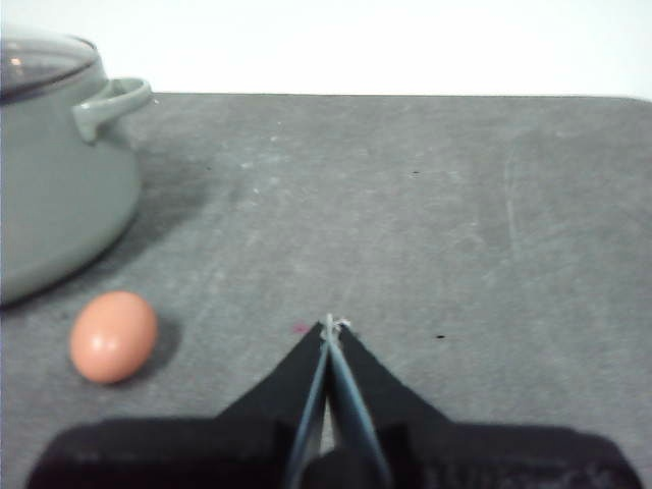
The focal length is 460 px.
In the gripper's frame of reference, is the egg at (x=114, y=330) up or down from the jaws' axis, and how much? The gripper should go 0.063 m down.
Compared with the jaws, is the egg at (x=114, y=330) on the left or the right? Left, judging by the image.
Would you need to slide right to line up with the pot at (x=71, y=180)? No
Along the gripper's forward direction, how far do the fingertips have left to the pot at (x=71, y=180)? Roughly 0.183 m ahead of the tips.
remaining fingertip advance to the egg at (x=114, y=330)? 0.102 m forward.
